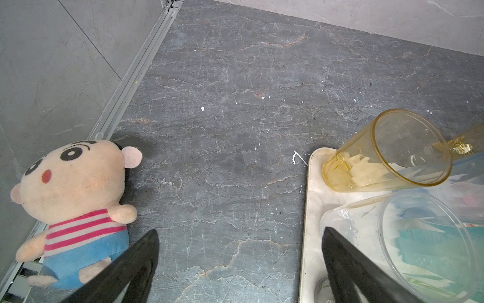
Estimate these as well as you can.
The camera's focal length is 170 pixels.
How far does the plush doll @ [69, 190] sit to either side of the jaws? (in inches)
left by 8.0
Would moving the gripper 7.1 inches in its pointing direction leave it still before the plush doll? (Y/N)
N.
